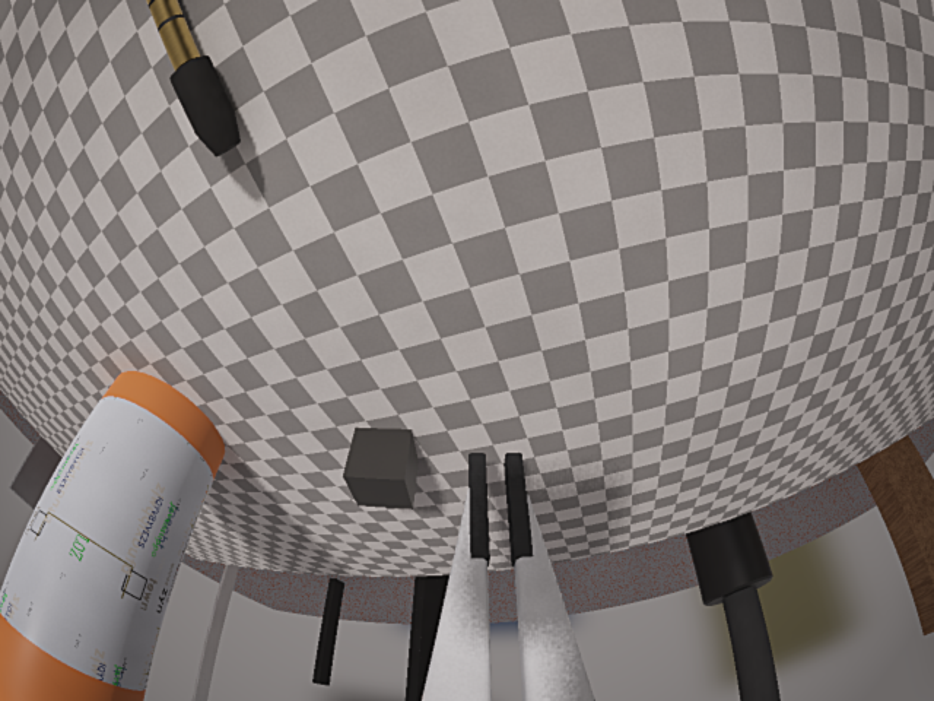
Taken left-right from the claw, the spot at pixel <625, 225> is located one inch right.
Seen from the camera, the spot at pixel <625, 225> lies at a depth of three inches.
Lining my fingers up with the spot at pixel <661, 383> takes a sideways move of two inches right.
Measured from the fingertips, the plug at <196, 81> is five inches away.
